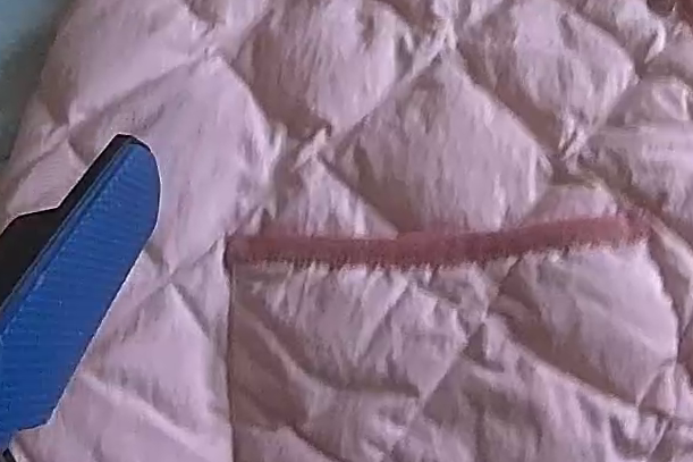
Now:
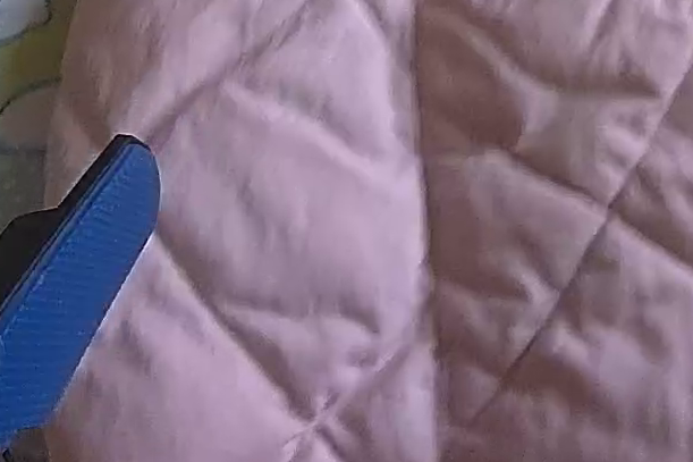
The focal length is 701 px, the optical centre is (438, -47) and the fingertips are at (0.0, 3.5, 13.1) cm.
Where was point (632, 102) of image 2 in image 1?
[395, 398]
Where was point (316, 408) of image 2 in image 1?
out of view
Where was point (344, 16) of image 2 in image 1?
[172, 316]
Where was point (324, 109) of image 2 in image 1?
[155, 393]
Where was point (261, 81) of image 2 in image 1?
[107, 369]
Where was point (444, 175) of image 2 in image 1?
[247, 441]
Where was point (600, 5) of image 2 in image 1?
[375, 319]
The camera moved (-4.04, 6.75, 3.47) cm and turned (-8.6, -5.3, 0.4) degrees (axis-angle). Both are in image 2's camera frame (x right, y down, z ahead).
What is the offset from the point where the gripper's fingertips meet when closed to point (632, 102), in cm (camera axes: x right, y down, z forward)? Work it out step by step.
In image 1: (395, 398)
Lens distortion: too large to triangulate
Depth by eye ≈ 15.7 cm
Right of the camera ≈ 4.5 cm
Down from the camera ≈ 3.5 cm
Offset = (right, down, depth) - fingertips = (4.5, 3.5, 15.7) - (0.0, 3.5, 13.1) = (4.5, 0.0, 2.6) cm
Between the fingers? no
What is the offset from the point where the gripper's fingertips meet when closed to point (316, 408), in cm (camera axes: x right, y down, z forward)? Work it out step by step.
In image 1: out of view, so can't triangulate
Depth by eye ≈ 11.4 cm
Right of the camera ≈ -2.4 cm
Down from the camera ≈ 8.9 cm
Offset = (right, down, depth) - fingertips = (-2.4, 8.9, 11.4) - (0.0, 3.5, 13.1) = (-2.4, 5.4, -1.7) cm
Between the fingers? no
